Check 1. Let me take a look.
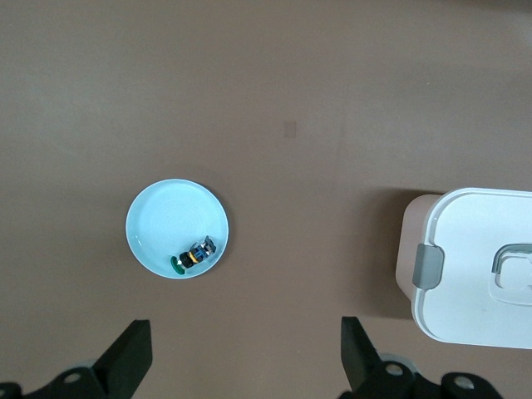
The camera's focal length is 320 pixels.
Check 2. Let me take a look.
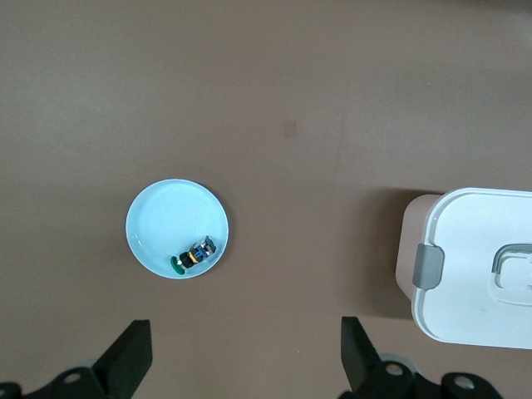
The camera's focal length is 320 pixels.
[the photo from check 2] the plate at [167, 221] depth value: 593 mm
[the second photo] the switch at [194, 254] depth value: 569 mm
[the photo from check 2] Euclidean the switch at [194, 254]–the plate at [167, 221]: 83 mm
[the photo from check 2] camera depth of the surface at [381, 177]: 593 mm
